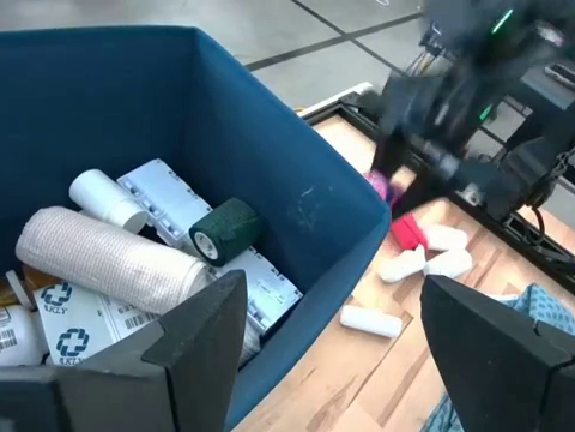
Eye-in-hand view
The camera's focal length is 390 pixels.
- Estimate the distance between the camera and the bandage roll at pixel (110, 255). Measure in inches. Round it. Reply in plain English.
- The bandage roll at pixel (110, 255) is at a depth of 13 inches.
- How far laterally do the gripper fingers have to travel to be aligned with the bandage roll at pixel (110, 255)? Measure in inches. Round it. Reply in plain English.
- The horizontal offset in the image from the tool tip to the bandage roll at pixel (110, 255) is 7 inches to the left.
